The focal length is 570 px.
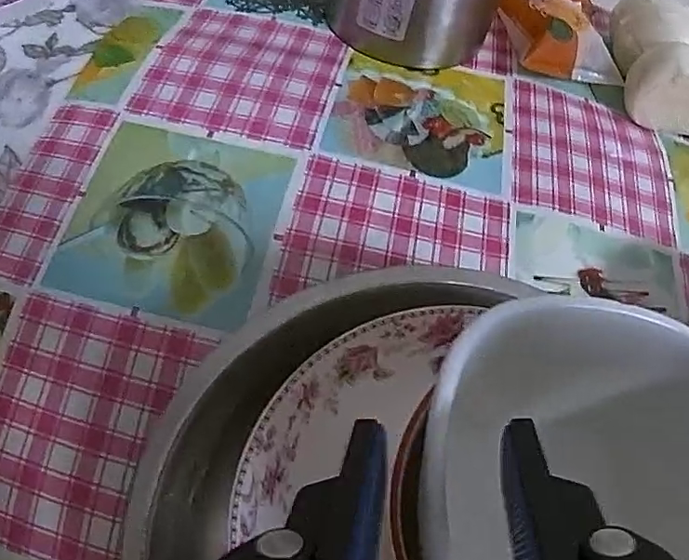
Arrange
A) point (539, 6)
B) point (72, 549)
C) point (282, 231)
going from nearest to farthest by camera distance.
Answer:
point (72, 549), point (282, 231), point (539, 6)

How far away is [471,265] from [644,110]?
20.6 centimetres

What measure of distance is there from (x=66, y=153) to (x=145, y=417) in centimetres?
16.8

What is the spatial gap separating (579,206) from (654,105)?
12.1 cm

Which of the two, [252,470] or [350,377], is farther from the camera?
[350,377]

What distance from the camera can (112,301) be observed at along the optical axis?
10.47 inches

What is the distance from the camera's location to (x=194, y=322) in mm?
267

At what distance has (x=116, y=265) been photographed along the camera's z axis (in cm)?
27.6

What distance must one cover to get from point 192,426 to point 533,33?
359mm

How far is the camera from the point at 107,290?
10.57 inches

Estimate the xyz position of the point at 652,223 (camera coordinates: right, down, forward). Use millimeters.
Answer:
(203, -39, 339)

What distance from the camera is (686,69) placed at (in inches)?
13.17

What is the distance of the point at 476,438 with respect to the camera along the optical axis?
152 millimetres

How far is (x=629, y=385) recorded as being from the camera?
156 mm

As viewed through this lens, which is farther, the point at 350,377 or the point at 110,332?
the point at 110,332

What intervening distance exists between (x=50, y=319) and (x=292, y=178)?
0.152m

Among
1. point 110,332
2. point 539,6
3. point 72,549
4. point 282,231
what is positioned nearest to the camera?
point 72,549

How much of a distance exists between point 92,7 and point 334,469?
0.385 m

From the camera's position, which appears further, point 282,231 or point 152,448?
point 282,231

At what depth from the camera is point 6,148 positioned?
0.305m

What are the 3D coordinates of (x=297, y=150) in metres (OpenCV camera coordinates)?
(-0.029, -0.075, 0.328)

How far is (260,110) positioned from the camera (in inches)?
13.28

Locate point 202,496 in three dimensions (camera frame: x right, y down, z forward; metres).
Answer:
(-0.050, 0.072, 0.181)
